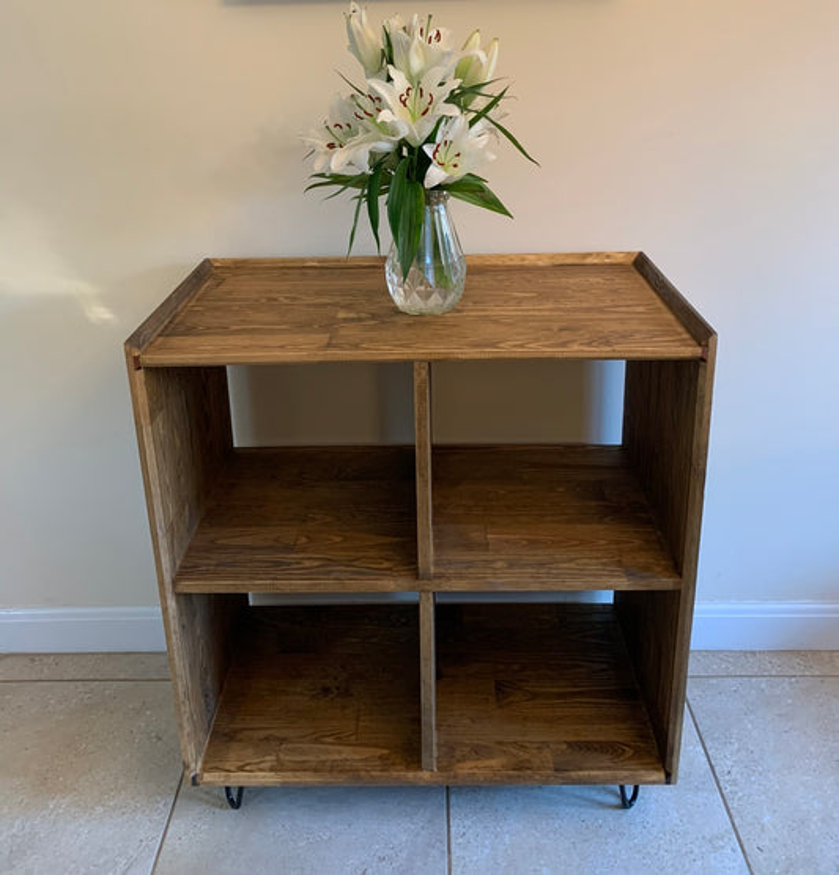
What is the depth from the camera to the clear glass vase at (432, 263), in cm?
141.4
